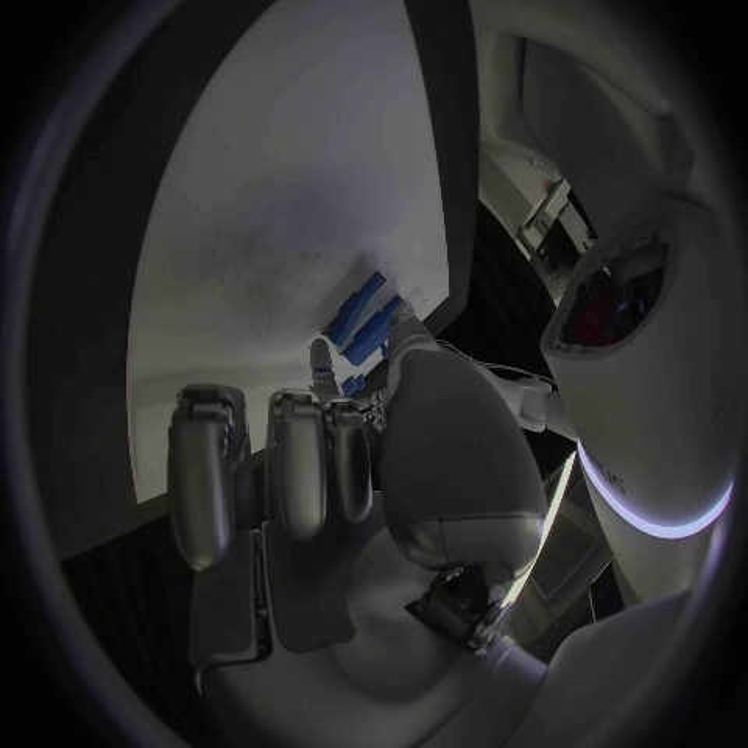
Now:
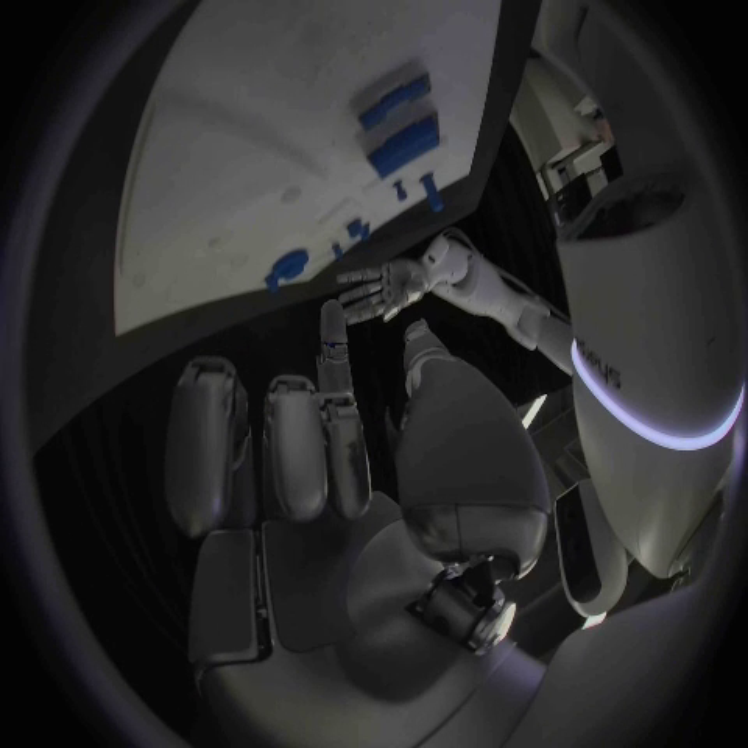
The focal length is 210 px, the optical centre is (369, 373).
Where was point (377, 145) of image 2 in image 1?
[347, 344]
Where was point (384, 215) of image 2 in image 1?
[375, 361]
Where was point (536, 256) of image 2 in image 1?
[533, 319]
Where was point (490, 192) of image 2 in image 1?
[477, 276]
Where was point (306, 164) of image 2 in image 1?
[286, 374]
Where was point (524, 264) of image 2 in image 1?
[523, 331]
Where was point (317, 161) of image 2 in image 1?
[296, 364]
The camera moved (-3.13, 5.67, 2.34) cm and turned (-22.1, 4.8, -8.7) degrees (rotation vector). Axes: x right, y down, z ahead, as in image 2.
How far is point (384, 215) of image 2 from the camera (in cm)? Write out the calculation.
Same point in image 1: (375, 361)
Lens distortion: too large to triangulate
Estimated depth: about 32.1 cm
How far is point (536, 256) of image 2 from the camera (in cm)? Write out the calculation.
Same point in image 1: (533, 319)
Lens distortion: too large to triangulate
Estimated depth: about 95.9 cm
